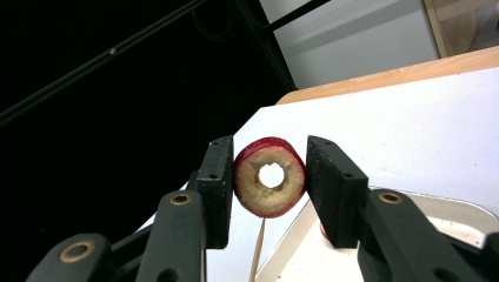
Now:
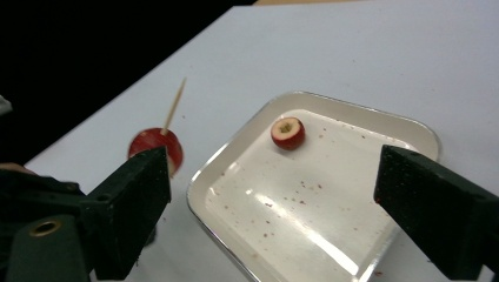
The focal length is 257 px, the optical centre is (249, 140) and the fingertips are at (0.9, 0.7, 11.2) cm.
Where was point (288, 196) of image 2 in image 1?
out of view
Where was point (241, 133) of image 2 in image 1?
[292, 229]
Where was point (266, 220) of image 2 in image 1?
out of view
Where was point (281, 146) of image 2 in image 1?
[332, 241]
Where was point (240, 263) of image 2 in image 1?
out of view
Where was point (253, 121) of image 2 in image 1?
[301, 216]
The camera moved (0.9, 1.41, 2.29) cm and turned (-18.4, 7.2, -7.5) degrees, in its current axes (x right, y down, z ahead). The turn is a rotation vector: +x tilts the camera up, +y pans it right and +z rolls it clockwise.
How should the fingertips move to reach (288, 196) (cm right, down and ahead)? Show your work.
Match in image 1: out of view, so can't triangulate
Depth ≈ 19.5 cm
Right of the camera = (x - centre x) · depth / focal length = (288 - 249) · 19.5 / 257 = 3.0 cm
Down from the camera = (y - centre y) · depth / focal length = (196 - 140) · 19.5 / 257 = 4.2 cm
From the fingertips = (right, down, depth) - fingertips = (3.0, 4.2, 19.5) - (0.9, 0.7, 11.2) = (2.1, 3.5, 8.3) cm
Between the fingers? no
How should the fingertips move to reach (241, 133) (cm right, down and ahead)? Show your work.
Match in image 1: (292, 229)
Lens distortion: small, but the point shifts too little to triangulate reliably
Depth ≈ 24.5 cm
Right of the camera = (x - centre x) · depth / focal length = (241 - 249) · 24.5 / 257 = -0.8 cm
Down from the camera = (y - centre y) · depth / focal length = (133 - 140) · 24.5 / 257 = -0.7 cm
From the fingertips = (right, down, depth) - fingertips = (-0.8, -0.7, 24.5) - (0.9, 0.7, 11.2) = (-1.7, -1.4, 13.3) cm
Between the fingers? no
